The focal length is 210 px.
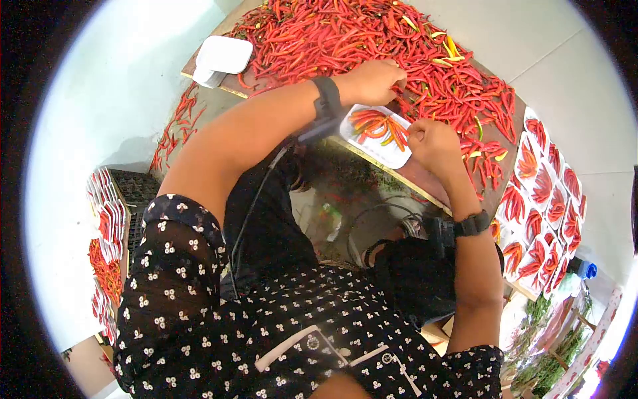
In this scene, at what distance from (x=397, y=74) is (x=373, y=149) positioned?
0.473ft

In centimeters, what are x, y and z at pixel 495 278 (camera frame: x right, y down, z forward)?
(21.9, 9.3, 20.8)

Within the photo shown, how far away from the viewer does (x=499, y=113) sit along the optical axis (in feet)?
1.01

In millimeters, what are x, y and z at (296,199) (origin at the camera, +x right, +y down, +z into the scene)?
(-134, -39, 661)

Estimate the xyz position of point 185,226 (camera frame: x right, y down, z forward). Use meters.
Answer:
(-0.114, 0.012, 0.123)

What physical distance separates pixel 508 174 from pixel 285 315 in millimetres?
495

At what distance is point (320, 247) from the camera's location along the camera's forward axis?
67.0 cm

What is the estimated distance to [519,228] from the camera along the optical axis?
1.177ft

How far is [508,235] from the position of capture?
36.6 centimetres

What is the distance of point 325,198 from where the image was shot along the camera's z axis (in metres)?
0.66

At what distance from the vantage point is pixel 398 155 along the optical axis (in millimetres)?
353

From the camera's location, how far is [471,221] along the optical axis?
23.4 cm

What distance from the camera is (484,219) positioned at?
23.0 centimetres

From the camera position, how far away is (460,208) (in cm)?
23.7
